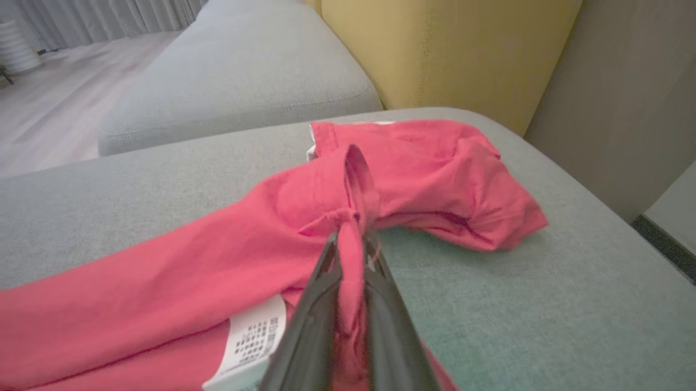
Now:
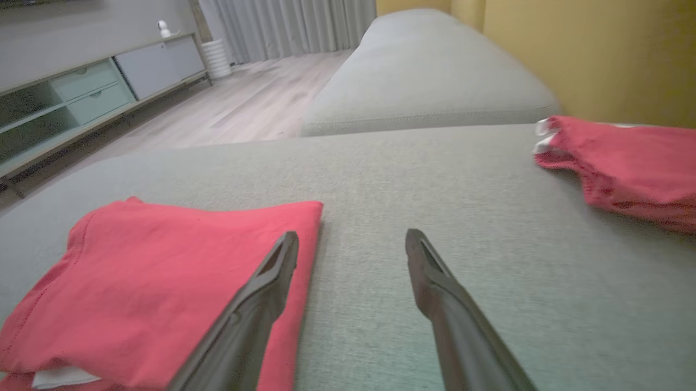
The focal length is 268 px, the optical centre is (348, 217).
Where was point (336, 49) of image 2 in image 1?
[179, 27]
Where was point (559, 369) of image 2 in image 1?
out of view
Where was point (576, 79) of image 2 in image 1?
[385, 64]
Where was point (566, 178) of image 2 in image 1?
hidden
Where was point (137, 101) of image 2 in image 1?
out of view
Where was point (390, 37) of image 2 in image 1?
[220, 18]
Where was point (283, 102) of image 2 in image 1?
[114, 97]
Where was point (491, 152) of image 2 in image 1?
[276, 163]
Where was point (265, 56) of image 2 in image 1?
[88, 39]
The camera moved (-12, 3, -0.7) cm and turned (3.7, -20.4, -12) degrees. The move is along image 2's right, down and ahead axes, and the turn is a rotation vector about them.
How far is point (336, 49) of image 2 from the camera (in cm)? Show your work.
Same point in image 1: (179, 27)
Lens distortion: small
With the camera's turn undone = (179, 27) rotated by (-3.7, 20.4, 12) degrees = (328, 54)
Shift in x = 328 - 336 = -8 px, too small to triangulate
Depth by eye ≈ 330.5 cm
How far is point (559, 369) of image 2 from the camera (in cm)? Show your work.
Same point in image 1: out of view, so can't triangulate
Depth by eye ≈ 13.5 cm
